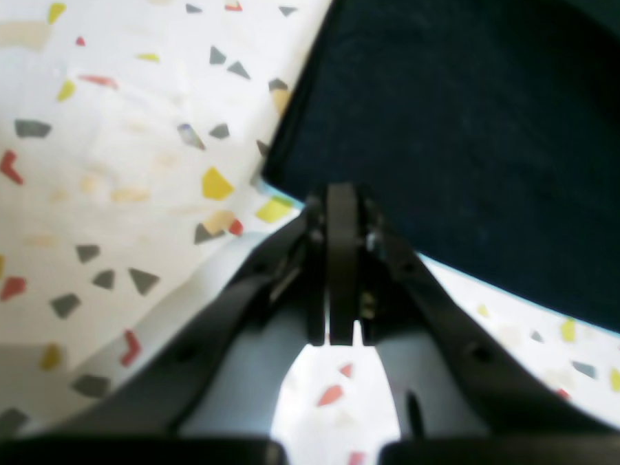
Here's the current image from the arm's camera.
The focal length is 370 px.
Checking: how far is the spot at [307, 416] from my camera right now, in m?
The camera is 0.144 m from the spot at [307, 416].
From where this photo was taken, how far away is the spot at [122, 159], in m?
Its depth is about 0.145 m.
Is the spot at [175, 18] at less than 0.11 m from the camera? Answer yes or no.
No.
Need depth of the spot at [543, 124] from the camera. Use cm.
19.3 cm, roughly.
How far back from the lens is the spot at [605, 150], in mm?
Estimated at 200 mm.
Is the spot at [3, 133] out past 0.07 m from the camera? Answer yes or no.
Yes.
